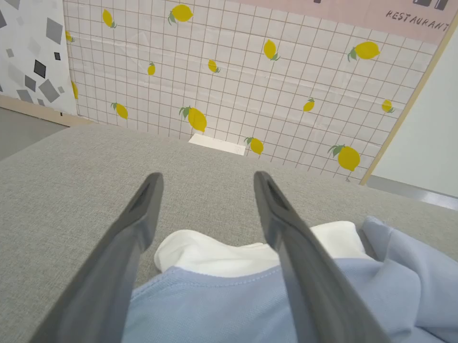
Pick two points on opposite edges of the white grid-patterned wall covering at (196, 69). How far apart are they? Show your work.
Actual span ≈ 125.0 cm
Opposite edges: (69, 42), (400, 114)
Apparent span = sqrt((400 - 69)^2 + (114 - 42)^2) = 339 px
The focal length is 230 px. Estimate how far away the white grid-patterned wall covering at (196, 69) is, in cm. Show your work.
Distance = focal length * actual span / apparent span = 230 * 125.0 / 339 = 84.8 cm
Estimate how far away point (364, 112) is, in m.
0.778
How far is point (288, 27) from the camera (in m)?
0.724
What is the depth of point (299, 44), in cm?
73.6
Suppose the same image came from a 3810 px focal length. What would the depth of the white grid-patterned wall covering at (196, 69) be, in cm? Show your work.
Distance = focal length * actual span / apparent span = 3810 * 125.0 / 339 = 1404.9 cm
